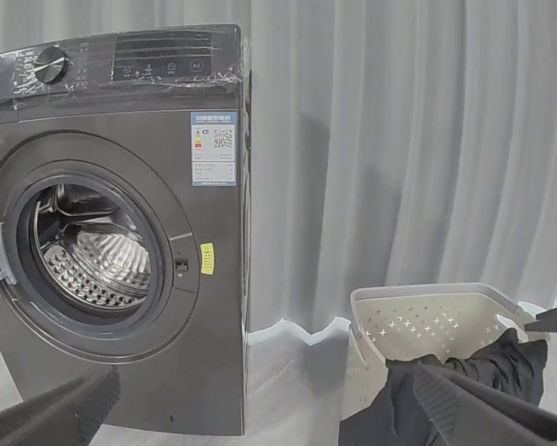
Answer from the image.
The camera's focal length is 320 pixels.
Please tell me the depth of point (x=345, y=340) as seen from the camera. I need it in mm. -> About 1082 mm.
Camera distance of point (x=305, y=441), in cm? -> Close to 68.3 cm.
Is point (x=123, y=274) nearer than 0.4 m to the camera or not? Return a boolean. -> false
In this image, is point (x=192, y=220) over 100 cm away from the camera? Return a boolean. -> false
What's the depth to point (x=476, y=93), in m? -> About 0.836 m.
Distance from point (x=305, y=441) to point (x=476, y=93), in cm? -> About 108.1 cm.
